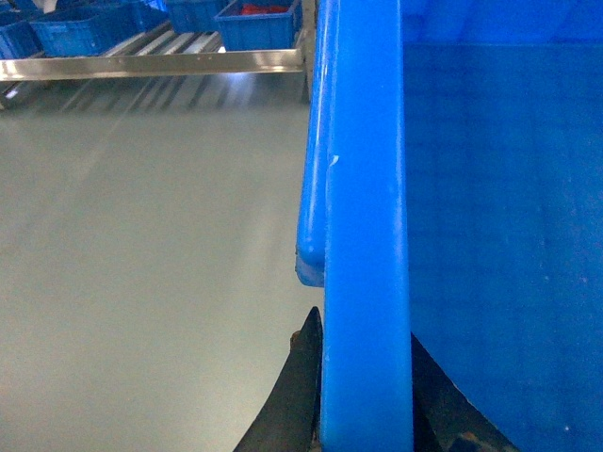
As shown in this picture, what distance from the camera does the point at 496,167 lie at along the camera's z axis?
24.4 cm

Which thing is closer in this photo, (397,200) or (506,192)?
(397,200)

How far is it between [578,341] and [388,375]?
20.3cm

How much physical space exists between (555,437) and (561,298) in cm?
7.4

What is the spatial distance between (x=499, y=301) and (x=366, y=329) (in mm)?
187

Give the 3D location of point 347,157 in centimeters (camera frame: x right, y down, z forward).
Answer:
(0.7, -1.5, 7.3)

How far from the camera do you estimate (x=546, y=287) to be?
221 mm

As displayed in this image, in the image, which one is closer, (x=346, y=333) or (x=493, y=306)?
(x=346, y=333)

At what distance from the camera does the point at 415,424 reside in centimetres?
6.5

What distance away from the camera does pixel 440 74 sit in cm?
26.3

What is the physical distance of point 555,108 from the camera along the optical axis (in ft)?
0.838

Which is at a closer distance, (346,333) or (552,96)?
(346,333)

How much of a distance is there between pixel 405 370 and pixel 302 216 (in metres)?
0.039

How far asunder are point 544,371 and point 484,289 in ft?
0.172

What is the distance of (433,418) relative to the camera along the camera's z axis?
0.063 m

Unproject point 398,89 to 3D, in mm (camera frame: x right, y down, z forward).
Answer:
(18, -30, 78)

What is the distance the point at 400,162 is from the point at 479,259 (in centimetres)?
17.9

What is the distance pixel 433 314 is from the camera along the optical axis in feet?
0.730

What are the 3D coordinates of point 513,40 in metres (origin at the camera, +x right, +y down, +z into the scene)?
(0.141, -0.136, 0.264)

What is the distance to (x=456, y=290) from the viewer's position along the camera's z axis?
22.5 cm

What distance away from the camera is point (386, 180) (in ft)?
0.234
